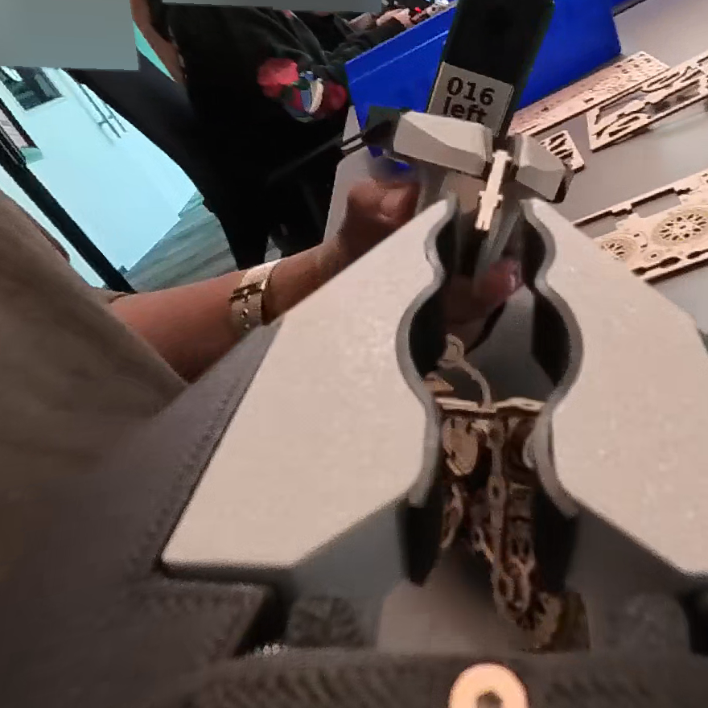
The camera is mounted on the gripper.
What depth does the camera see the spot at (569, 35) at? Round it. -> 58 cm
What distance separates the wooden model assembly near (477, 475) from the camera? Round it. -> 21 cm
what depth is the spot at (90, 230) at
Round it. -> 458 cm
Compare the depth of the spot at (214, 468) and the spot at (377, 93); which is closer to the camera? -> the spot at (214, 468)
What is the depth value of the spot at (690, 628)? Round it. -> 6 cm
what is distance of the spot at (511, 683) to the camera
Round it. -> 5 cm
